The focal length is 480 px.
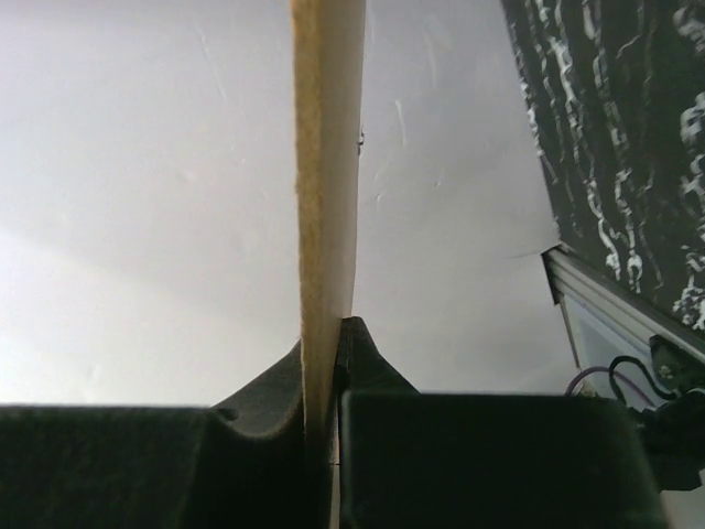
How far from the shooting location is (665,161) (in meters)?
0.381

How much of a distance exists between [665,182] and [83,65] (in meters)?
0.589

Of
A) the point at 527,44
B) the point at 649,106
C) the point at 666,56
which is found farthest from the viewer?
the point at 527,44

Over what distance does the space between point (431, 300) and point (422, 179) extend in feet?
0.598

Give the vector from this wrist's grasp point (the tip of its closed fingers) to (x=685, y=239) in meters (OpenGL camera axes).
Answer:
(0.289, 0.040, -0.249)

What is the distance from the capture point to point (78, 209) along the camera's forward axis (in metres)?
0.583

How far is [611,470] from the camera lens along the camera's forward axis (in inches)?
1.19

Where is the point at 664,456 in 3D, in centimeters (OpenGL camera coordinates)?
(27.2, -16.7, -40.4)

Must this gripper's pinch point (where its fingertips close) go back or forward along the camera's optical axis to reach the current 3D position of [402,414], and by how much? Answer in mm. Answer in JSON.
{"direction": "back", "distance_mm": 116}

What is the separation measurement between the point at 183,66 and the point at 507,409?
589 millimetres

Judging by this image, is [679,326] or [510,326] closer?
[679,326]

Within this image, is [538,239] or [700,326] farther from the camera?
[538,239]

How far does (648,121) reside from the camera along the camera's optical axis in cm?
38.1

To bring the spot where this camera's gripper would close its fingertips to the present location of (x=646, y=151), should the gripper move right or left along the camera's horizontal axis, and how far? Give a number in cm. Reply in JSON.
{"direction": "right", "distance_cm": 25.4}

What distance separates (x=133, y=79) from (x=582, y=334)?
695 millimetres

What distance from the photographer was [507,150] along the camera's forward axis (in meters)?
0.629

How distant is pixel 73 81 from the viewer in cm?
52.7

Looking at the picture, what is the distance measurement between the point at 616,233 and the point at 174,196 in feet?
1.672

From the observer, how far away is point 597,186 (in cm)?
49.7

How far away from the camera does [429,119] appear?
23.52 inches

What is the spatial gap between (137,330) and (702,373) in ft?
2.188

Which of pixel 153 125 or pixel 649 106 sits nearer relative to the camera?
pixel 649 106

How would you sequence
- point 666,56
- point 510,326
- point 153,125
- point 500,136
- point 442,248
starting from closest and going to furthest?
point 666,56, point 153,125, point 500,136, point 442,248, point 510,326

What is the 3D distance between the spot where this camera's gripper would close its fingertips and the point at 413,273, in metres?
0.538

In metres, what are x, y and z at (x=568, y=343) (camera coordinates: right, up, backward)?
(0.358, -0.130, -0.779)

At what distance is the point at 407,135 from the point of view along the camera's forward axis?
60.1 centimetres

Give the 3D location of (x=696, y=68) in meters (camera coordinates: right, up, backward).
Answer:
(0.231, 0.131, -0.314)
